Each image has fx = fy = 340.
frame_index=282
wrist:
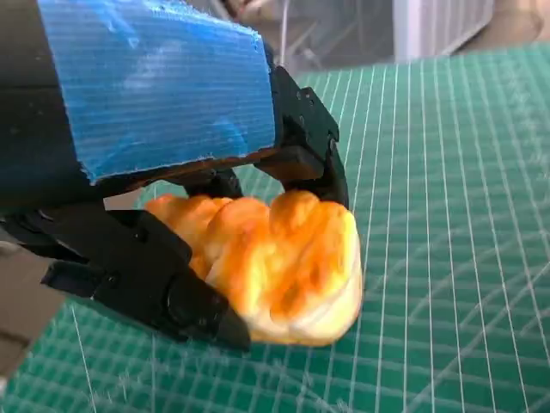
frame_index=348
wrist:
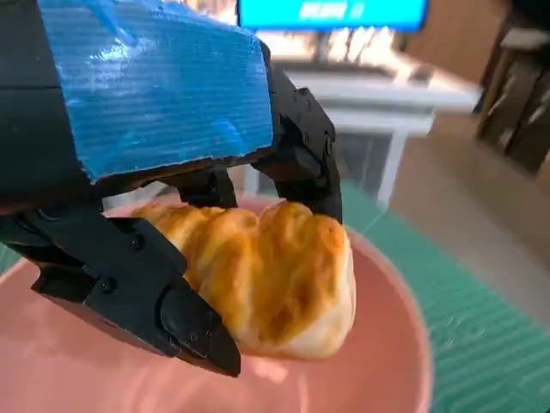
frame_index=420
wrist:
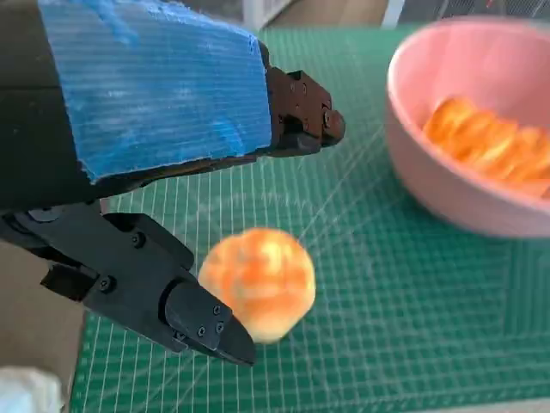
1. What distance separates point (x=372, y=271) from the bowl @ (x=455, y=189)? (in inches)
About 3.5 inches
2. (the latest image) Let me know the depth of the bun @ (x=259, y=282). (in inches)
About 8.2 inches
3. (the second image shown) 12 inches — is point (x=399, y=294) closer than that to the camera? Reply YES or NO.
YES
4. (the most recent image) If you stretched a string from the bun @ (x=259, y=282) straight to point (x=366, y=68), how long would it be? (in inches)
About 12.0 inches
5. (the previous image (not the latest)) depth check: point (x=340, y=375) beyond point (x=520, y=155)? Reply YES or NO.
NO
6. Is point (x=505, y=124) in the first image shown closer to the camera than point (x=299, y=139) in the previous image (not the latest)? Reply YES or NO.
NO
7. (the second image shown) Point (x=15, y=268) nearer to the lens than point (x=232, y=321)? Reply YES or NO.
NO
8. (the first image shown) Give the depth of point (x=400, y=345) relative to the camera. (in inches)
About 5.4 inches
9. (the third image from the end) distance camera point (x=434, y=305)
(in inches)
About 5.7 inches
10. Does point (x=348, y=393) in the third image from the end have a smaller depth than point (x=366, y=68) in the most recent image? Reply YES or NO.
YES
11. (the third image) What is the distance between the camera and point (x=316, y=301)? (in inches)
About 9.9 inches
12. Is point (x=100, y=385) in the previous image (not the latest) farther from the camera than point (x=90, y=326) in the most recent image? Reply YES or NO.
NO
